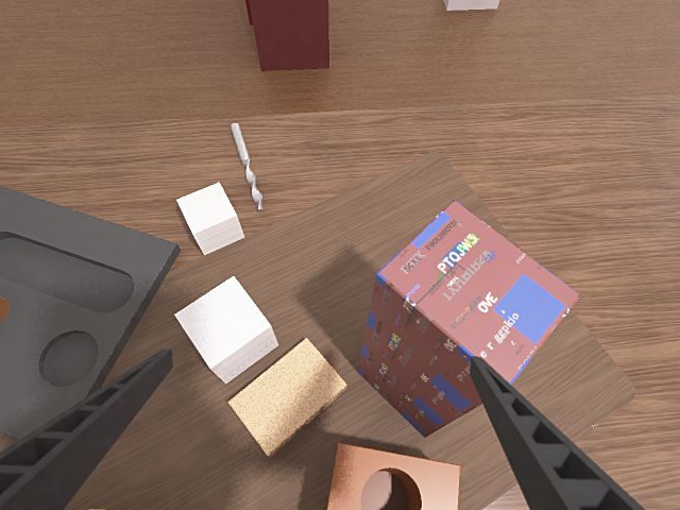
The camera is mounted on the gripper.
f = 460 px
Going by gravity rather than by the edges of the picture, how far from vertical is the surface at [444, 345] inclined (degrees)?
0
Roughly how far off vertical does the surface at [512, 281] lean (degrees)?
90
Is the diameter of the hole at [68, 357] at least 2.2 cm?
yes
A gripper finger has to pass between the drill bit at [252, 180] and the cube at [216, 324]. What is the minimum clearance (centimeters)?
7.6
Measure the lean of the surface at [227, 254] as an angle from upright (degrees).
90
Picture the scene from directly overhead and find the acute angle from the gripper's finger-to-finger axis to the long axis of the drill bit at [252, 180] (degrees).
69
